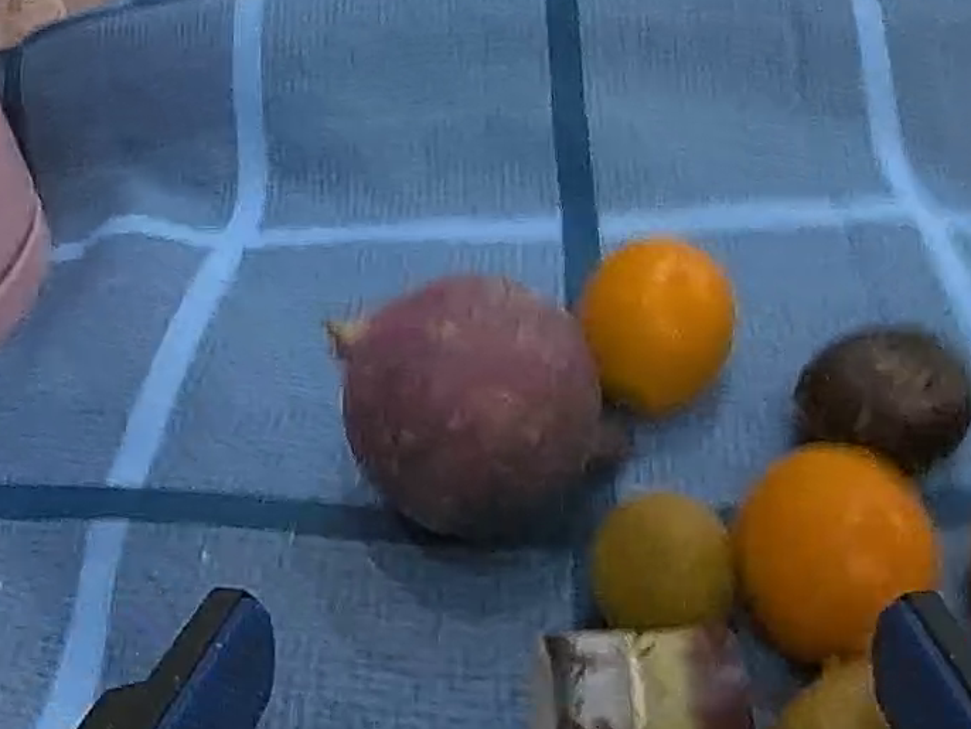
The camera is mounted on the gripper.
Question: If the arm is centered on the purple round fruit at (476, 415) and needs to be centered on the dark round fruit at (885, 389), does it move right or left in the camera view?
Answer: Right

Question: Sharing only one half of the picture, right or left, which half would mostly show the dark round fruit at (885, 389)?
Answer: Right

